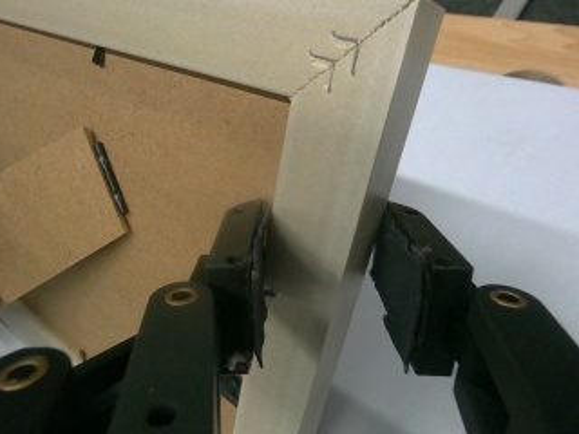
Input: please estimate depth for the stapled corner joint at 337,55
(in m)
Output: approx. 0.078 meters
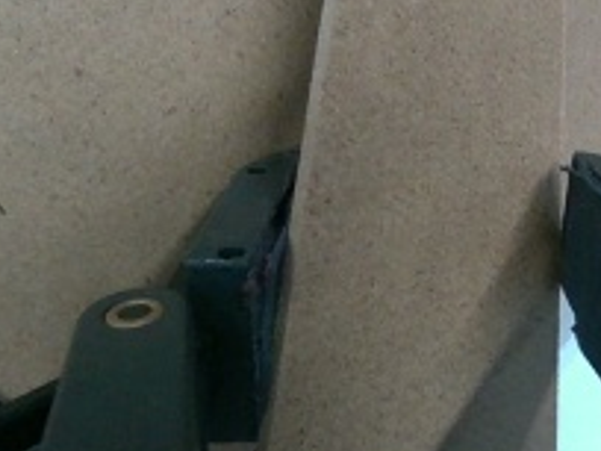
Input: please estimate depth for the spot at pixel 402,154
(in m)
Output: approx. 0.089 meters
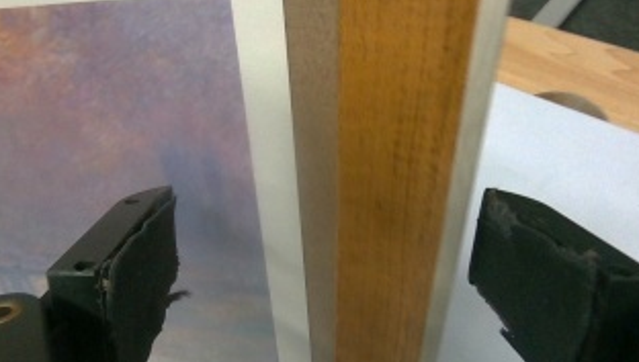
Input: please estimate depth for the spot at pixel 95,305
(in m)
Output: approx. 0.060 meters
